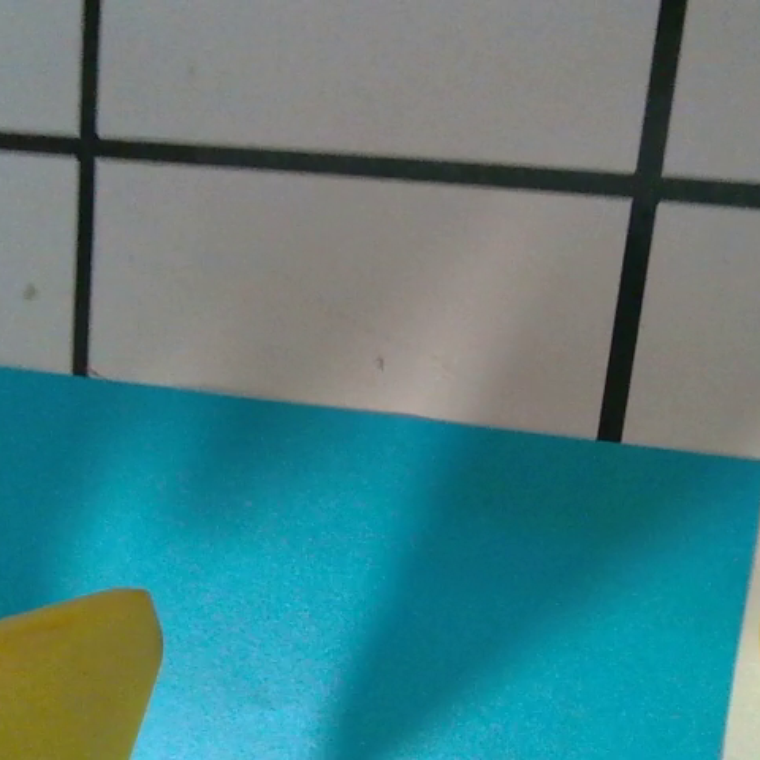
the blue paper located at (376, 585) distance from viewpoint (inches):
4.4
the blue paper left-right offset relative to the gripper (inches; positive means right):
-0.5
